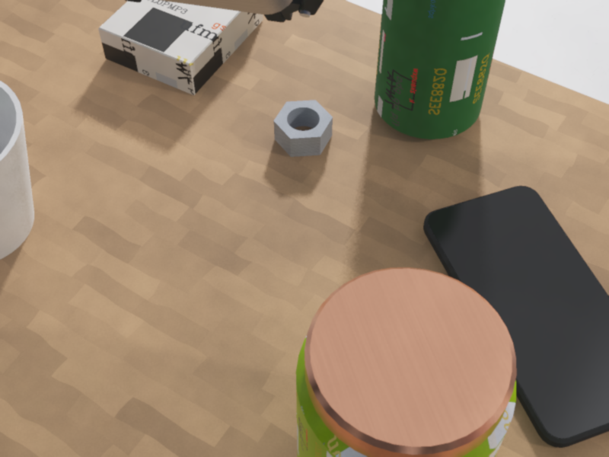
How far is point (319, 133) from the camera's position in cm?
53.0

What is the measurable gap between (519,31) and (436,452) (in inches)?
60.52

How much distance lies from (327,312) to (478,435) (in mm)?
71

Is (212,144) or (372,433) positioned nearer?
(372,433)

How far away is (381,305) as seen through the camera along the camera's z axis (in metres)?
0.329

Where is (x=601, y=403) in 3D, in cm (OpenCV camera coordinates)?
(14.8, 8.7, 43.1)

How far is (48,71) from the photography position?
58.9 cm

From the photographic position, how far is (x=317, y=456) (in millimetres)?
332

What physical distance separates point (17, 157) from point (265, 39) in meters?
0.222

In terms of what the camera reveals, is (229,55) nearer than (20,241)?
No

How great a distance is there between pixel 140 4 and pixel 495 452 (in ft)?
1.314

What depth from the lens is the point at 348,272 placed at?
48.9 centimetres

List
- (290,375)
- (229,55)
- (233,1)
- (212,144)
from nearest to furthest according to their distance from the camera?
(233,1)
(290,375)
(212,144)
(229,55)

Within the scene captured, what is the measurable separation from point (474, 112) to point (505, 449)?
215 mm

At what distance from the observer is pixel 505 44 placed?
168.6 cm

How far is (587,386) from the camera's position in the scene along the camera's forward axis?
17.17 inches

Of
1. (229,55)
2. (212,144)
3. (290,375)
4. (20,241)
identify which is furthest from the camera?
(229,55)

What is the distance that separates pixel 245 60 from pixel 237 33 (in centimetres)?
1.9

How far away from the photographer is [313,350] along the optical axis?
0.318 m

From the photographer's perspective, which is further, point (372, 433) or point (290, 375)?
point (290, 375)

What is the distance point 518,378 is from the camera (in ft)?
1.440

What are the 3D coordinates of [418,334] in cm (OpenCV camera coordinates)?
(4.2, 4.0, 32.2)

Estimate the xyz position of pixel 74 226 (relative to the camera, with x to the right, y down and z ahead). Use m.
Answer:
(-0.135, -0.001, 0.508)
